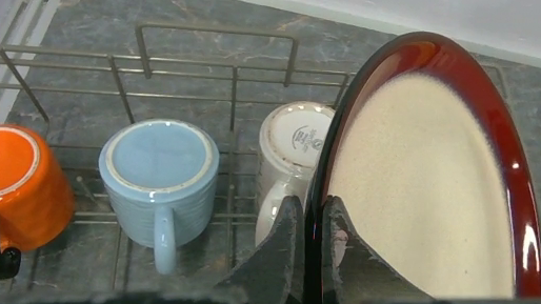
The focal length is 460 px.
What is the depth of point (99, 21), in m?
0.59
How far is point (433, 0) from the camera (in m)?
0.66
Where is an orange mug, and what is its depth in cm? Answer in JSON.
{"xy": [3, 186], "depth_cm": 35.8}
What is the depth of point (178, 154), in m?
0.41
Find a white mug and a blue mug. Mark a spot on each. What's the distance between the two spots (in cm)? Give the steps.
White mug: at (289, 141), depth ≈ 40.0 cm
Blue mug: at (159, 175), depth ≈ 39.1 cm
Difference in the image plane ≈ 11.5 cm
Depth difference = 40.0 − 39.1 = 0.9 cm
Total distance = √(difference in the image plane² + depth difference²) = √(11.5² + 0.9²) = 11.5 cm
